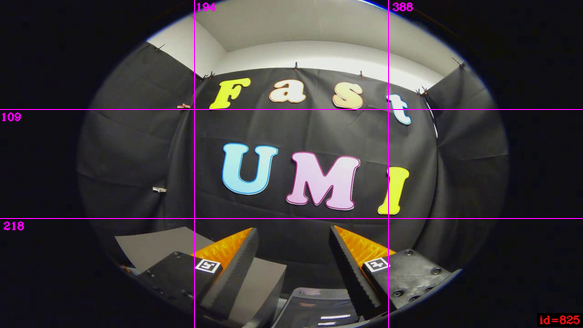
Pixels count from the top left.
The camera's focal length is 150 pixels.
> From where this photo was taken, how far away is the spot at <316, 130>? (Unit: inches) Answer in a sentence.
I'd estimate 30.5 inches.
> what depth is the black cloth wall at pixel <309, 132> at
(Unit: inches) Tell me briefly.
About 30.5 inches from the camera.
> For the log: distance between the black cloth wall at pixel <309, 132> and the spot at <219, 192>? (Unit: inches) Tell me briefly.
About 25.7 inches.
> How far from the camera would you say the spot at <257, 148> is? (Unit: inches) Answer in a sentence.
It's 30.8 inches away.
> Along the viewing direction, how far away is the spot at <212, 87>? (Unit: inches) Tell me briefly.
Looks like 34.1 inches.
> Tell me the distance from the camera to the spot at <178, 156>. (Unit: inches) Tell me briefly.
Close to 32.0 inches.
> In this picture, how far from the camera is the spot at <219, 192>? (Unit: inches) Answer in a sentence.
The camera is 30.5 inches from the spot at <219, 192>.
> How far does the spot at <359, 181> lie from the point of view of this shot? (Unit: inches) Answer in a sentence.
The depth is 28.3 inches.
